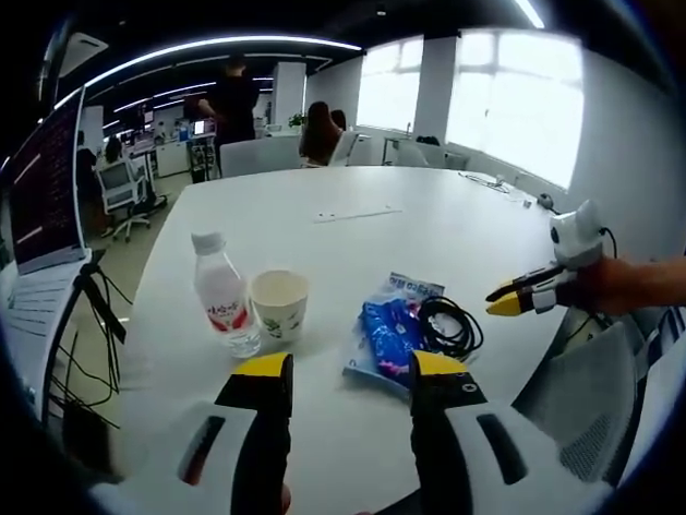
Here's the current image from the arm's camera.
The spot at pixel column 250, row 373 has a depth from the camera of 3.4 inches.
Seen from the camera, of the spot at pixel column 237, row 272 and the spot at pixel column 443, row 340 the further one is the spot at pixel column 443, row 340.
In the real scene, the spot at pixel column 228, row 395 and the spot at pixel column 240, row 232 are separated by 20.5 inches, point to point.
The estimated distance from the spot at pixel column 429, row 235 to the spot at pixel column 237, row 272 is 20.1 inches.
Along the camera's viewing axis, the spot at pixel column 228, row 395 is 2.7 inches out.
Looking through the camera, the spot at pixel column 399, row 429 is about 7.8 inches away.
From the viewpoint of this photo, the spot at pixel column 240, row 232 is 20.9 inches away.
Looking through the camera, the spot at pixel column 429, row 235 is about 23.2 inches away.
